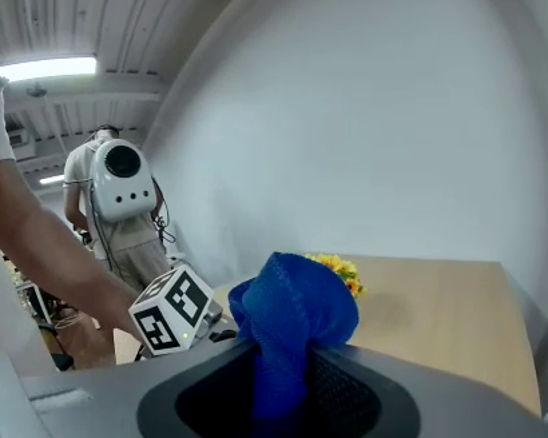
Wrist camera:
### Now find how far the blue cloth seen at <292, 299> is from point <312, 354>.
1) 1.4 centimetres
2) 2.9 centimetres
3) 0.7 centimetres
2

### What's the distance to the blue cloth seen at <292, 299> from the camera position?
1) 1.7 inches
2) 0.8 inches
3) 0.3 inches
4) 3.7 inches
4

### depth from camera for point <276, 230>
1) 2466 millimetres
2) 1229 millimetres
2

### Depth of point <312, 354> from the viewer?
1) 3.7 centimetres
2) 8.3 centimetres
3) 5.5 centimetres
2

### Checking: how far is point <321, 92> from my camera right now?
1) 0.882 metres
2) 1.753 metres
1

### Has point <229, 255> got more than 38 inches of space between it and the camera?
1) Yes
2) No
1

